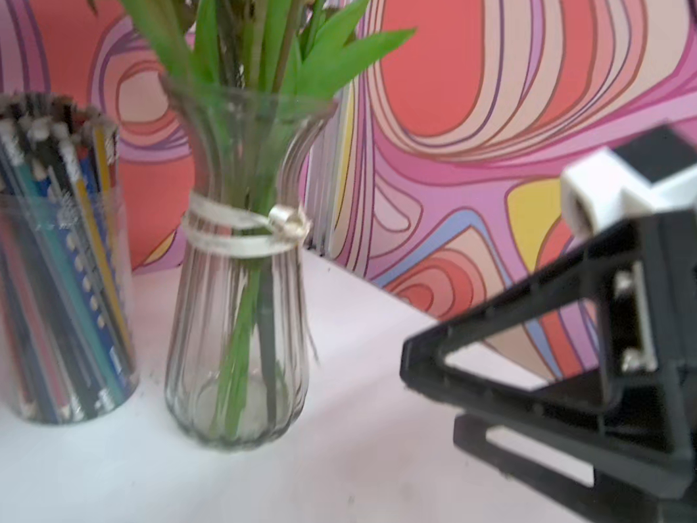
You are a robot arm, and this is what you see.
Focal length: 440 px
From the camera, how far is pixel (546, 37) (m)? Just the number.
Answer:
0.467
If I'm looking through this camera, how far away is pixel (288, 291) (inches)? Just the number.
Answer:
10.6
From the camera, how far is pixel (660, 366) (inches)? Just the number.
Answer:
4.6
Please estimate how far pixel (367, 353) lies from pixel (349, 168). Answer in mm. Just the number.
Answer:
345
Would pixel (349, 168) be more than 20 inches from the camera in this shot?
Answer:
yep
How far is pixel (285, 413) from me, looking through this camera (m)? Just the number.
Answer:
0.297
